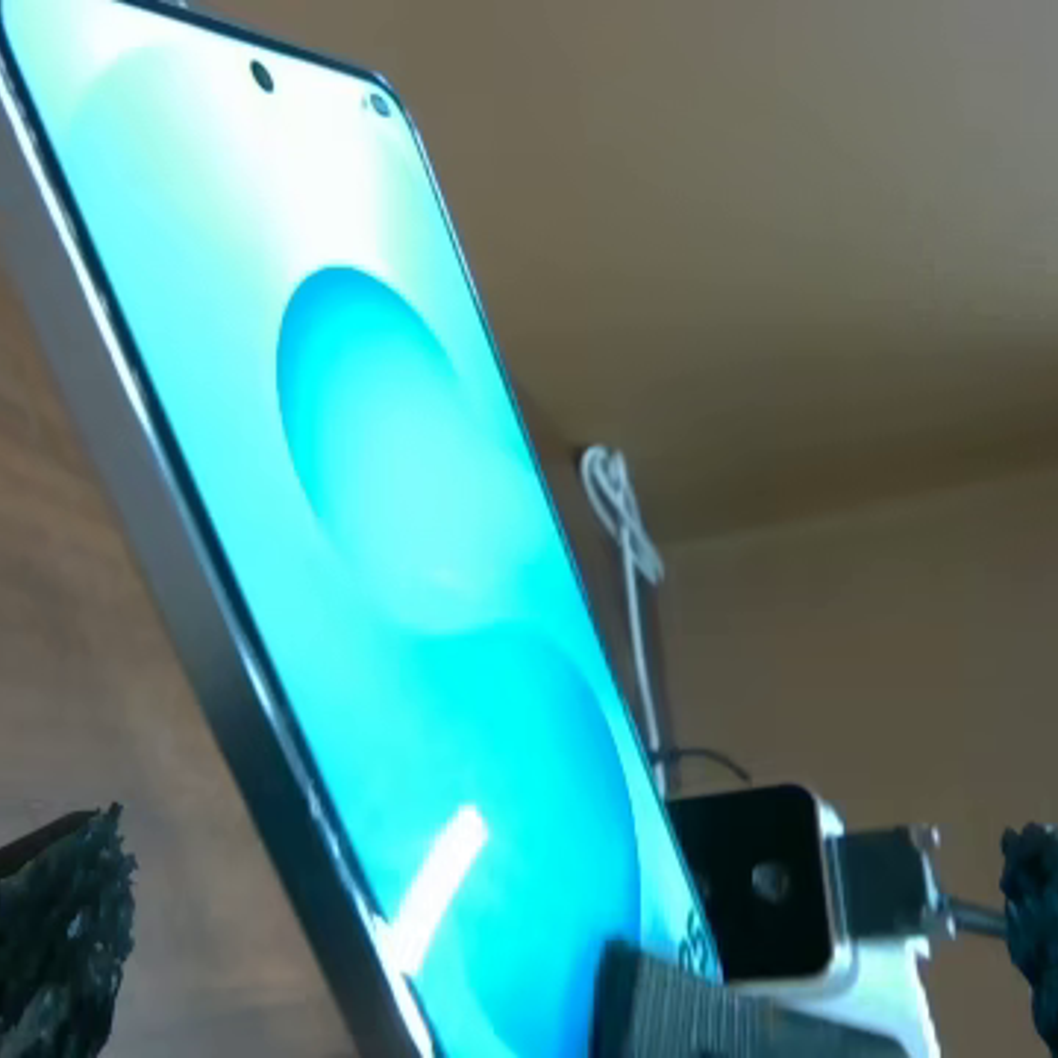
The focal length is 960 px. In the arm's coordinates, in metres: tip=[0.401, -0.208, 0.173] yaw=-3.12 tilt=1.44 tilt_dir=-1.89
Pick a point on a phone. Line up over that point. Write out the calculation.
Phone: pixel (412, 559)
Where the gripper would land: (466, 886)
Error right in the image ≈ -0.019 m
Error up in the image ≈ 0.029 m
Image right, in the arm's axes = (cos(yaw), sin(yaw)) = (cos(-3.12), sin(-3.12)) = (-1.000, -0.022)
Image up, in the arm's axes = (-sin(yaw), cos(yaw)) = (0.022, -1.000)
Move = error right * image right + error up * image up = -0.019 * (-1.000, -0.022) + 0.029 * (0.022, -1.000) = (0.020, -0.029) m
Target = tip + move = (0.401, -0.208) + (0.020, -0.029) = (0.421, -0.237) m
Distance to move = sqrt(0.020^2 + (-0.029)^2) = 0.035 m
Lined up before the move (within 0.02 m)? 0.035 >= 0.02, so no
